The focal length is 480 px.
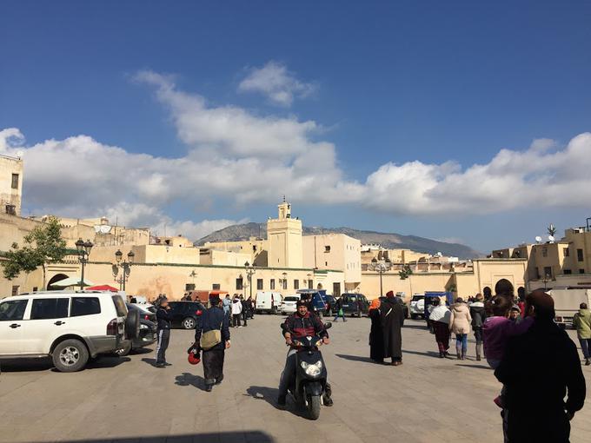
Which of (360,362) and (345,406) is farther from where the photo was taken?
(360,362)

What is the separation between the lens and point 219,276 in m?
47.3

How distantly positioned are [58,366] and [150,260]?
3566 cm

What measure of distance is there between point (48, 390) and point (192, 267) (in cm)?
3591

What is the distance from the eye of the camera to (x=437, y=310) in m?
14.1

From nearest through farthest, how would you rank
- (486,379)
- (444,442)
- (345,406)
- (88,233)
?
(444,442)
(345,406)
(486,379)
(88,233)

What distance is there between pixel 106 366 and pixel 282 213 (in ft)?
189

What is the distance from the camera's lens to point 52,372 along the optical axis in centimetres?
1150

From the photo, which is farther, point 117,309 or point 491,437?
point 117,309

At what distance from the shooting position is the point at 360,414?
7418 mm

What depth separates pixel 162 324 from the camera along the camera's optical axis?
41.5 ft

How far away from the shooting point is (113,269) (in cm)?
3997

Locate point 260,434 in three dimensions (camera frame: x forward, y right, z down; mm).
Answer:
(6406, -471, 2854)

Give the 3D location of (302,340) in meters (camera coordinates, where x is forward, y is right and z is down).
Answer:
(7.78, 0.12, 1.93)

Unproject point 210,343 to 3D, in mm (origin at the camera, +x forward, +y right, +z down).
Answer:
(9234, -1634, 2355)

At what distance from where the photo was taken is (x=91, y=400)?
28.1 feet

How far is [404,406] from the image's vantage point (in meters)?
8.01

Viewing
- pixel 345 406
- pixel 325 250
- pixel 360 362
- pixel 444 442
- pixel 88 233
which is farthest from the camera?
pixel 325 250

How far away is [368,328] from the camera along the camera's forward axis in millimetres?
25531

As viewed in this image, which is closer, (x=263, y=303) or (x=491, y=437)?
(x=491, y=437)

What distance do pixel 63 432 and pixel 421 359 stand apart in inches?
400

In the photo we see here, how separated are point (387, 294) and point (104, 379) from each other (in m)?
7.61

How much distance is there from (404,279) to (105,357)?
54.1m
